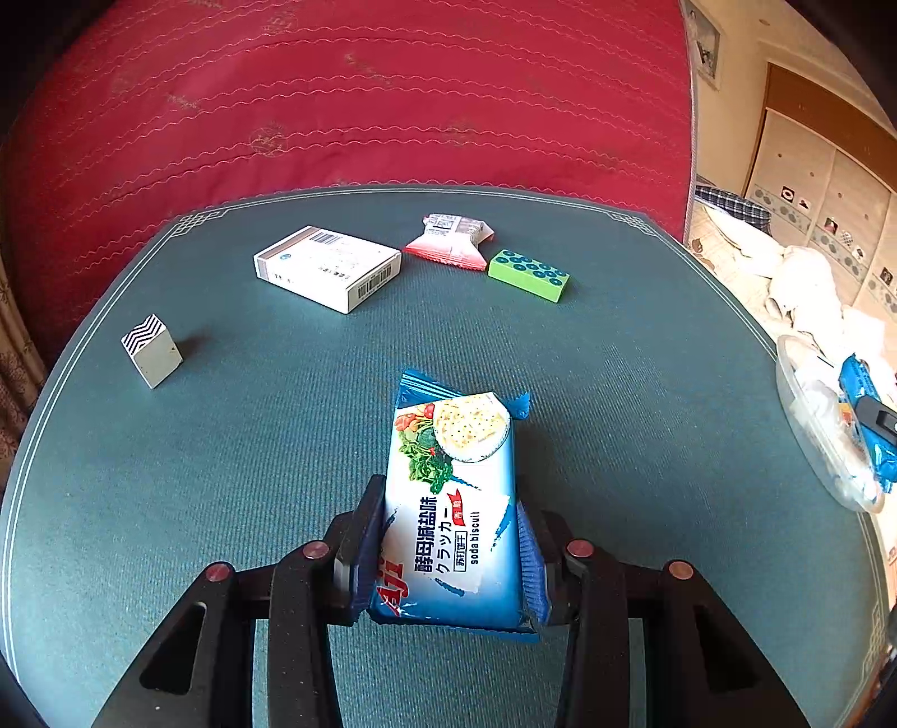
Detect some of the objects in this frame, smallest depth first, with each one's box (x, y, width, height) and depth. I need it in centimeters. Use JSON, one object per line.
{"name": "white cardboard box", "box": [254, 226, 147, 88], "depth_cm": 21.4}
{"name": "green rectangular block", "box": [488, 249, 81, 53], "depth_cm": 24.5}
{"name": "red white snack packet", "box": [404, 214, 90, 56], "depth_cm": 25.7}

